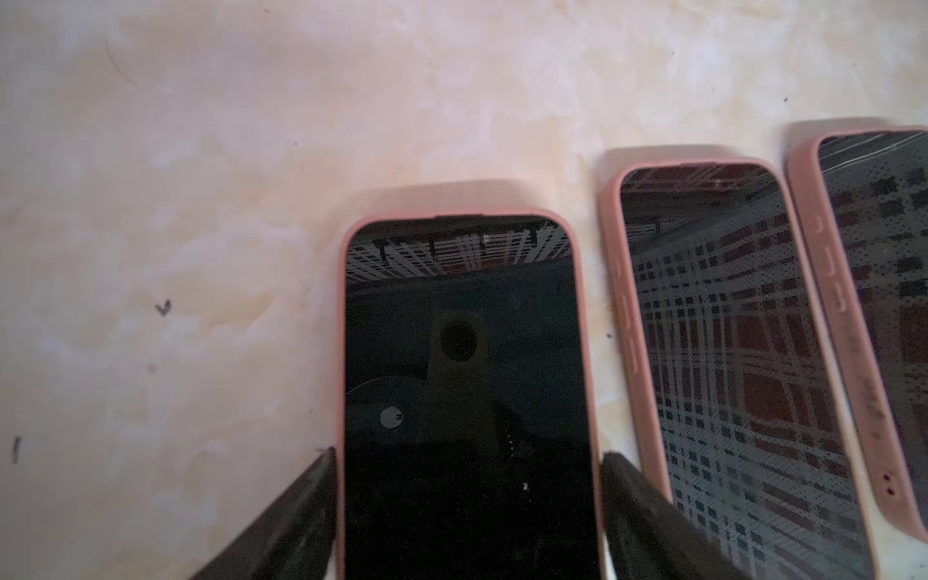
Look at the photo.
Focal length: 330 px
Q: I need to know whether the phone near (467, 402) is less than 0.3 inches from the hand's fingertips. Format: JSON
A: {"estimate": false}
